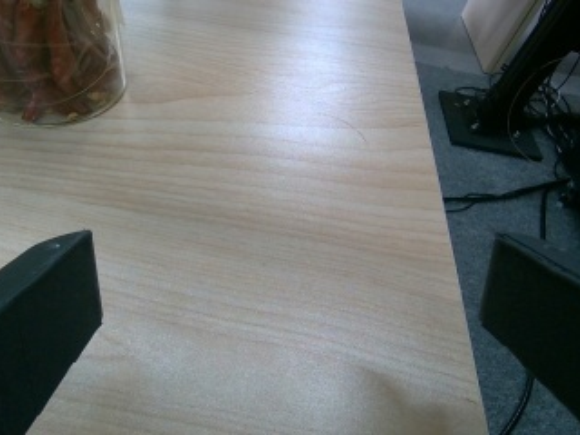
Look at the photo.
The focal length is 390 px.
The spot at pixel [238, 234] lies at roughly 14 centimeters from the camera.
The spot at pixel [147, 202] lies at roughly 14 centimeters from the camera.
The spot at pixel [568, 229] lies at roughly 115 centimeters from the camera.
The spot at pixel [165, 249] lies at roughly 13 centimeters from the camera.
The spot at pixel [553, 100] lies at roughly 150 centimeters from the camera.
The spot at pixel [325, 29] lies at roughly 25 centimeters from the camera.
